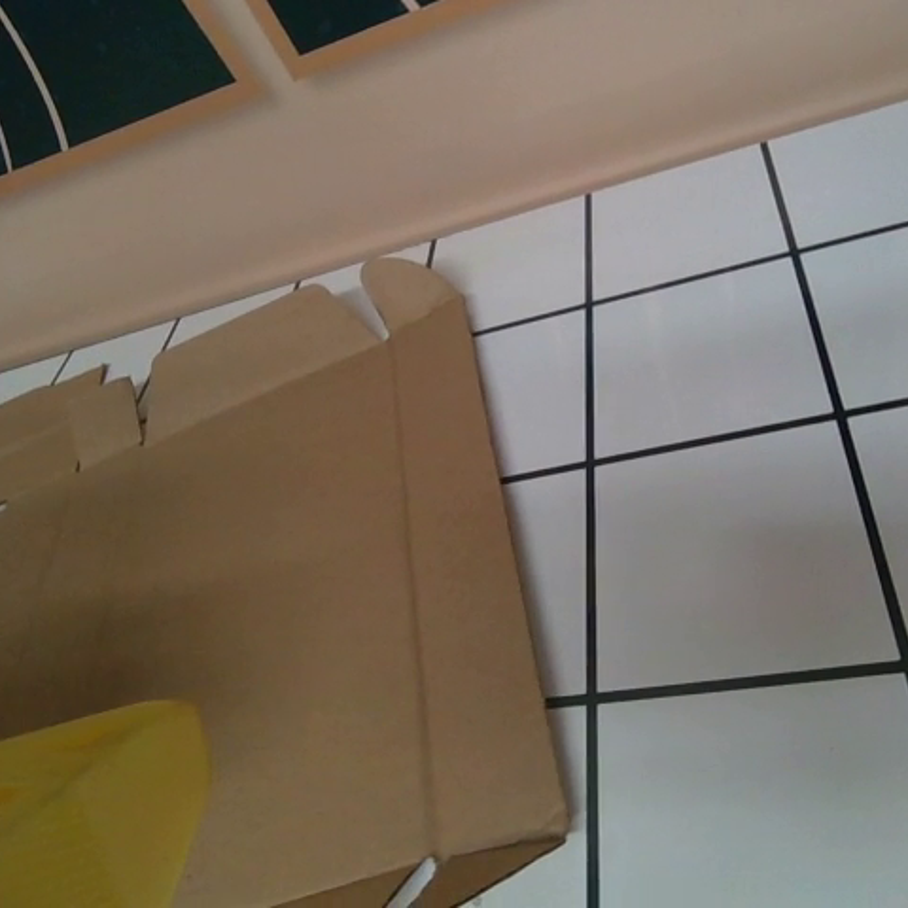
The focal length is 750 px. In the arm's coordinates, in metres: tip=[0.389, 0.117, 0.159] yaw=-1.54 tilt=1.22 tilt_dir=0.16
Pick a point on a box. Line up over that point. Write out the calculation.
Box: pixel (265, 606)
Spot straight below the gripper: below the image
Error right in the image ≈ -0.186 m
Error up in the image ≈ 0.136 m
Image right, in the arm's axes = (cos(yaw), sin(yaw)) = (cos(-1.54), sin(-1.54)) = (0.031, -1.000)
Image up, in the arm's axes = (-sin(yaw), cos(yaw)) = (1.000, 0.031)
Move = error right × image right + error up × image up = -0.186 × (0.031, -1.000) + 0.136 × (1.000, 0.031) = (0.130, 0.190) m
Goal = tip + move = (0.389, 0.117) + (0.130, 0.190) = (0.519, 0.307) m
Distance to move = √(0.130² + 0.190²) = 0.230 m
Lined up already (within 0.02 m)? 0.230 ≥ 0.02, so no
